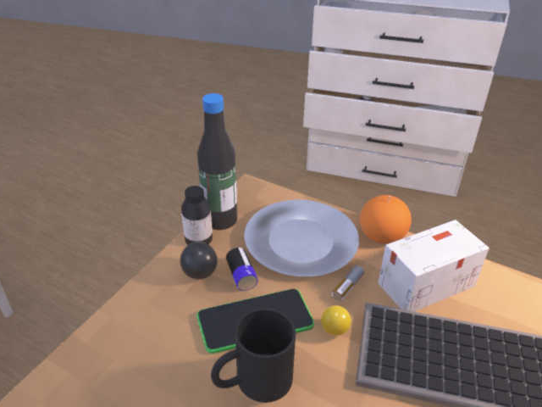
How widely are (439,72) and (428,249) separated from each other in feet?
3.631

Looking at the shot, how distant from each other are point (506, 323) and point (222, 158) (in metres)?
0.466

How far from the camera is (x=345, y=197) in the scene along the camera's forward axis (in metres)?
2.082

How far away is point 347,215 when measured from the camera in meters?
0.933

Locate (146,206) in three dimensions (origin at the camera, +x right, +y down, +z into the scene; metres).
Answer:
(-0.479, 0.011, 2.022)

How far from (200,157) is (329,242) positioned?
0.249 metres

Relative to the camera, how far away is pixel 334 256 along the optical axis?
2.755ft

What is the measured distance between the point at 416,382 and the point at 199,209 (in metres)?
0.390

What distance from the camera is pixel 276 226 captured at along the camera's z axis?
0.902m

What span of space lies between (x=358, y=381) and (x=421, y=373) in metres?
0.079

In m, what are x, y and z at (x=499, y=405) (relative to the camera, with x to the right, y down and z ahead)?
(0.268, 0.237, 0.644)

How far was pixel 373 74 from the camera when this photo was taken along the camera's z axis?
1.769m

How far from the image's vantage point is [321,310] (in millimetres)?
768

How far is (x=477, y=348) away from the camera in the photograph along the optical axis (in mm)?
706

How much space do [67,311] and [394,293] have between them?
1.181m

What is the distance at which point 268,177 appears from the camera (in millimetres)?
2177

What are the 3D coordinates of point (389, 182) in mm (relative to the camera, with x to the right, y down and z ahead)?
(463, -82, 2129)

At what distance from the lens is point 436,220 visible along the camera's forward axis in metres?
1.983
